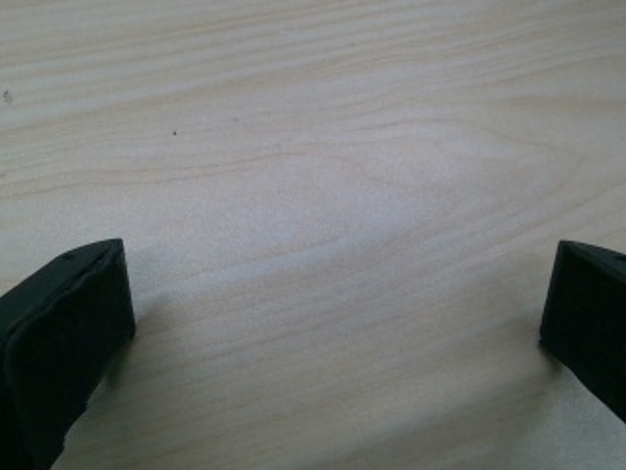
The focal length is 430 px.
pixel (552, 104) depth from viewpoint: 5.0 inches.
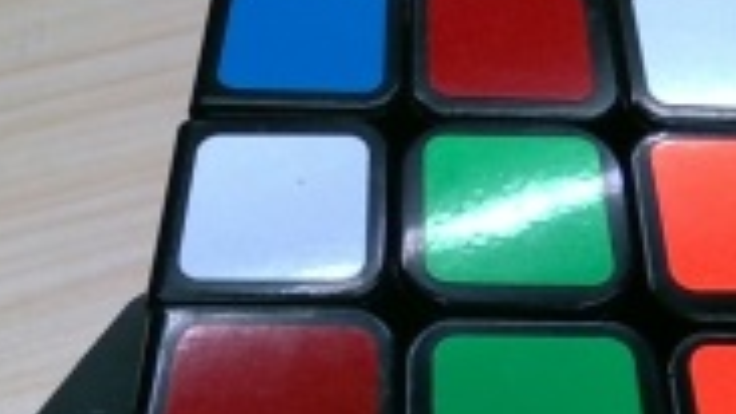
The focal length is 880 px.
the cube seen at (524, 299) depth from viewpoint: 2.3 inches.
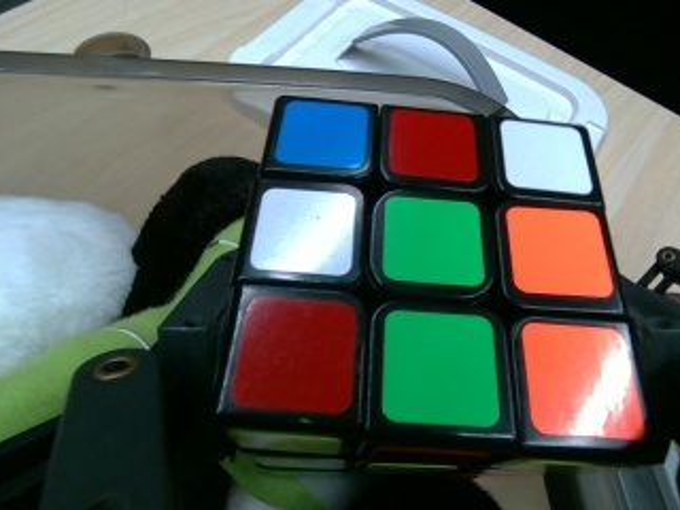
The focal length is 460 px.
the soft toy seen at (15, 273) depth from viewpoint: 4.4 inches.
